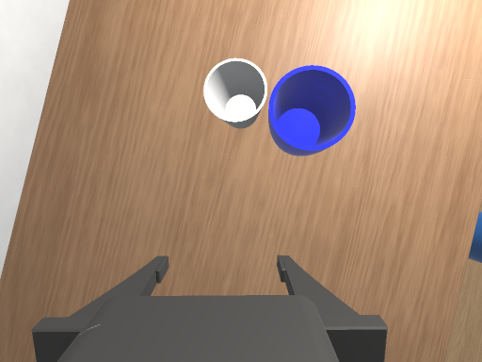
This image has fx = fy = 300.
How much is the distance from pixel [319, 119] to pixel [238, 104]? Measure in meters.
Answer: 0.11m.
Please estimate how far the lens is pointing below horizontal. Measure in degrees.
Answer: 86°.
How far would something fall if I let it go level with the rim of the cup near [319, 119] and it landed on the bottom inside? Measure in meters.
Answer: 0.11m.
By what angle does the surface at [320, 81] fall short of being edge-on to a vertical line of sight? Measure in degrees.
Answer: 1°.
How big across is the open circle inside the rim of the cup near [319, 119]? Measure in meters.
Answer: 0.07m.
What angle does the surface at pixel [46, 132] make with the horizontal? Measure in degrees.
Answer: 0°.
